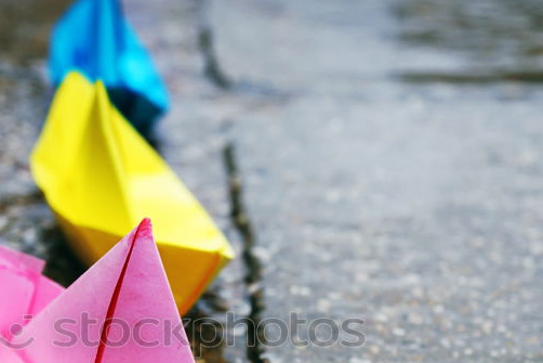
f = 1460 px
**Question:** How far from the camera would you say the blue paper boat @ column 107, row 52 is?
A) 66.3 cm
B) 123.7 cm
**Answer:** A) 66.3 cm

